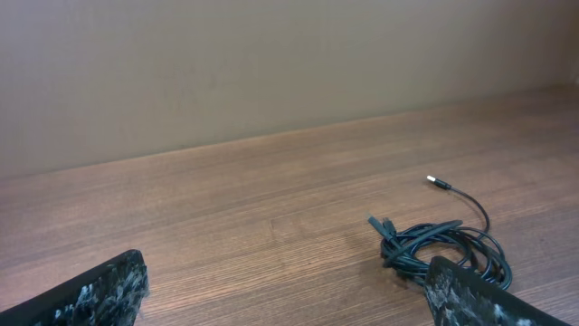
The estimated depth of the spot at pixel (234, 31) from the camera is 541 mm.
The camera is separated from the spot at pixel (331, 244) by 344 mm.
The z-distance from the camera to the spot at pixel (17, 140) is 522 mm.
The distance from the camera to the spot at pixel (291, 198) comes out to 427 mm.
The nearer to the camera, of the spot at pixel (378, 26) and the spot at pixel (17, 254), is the spot at pixel (17, 254).
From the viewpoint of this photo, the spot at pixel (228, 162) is 538 mm away.
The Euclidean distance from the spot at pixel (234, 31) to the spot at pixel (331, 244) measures 420 mm.
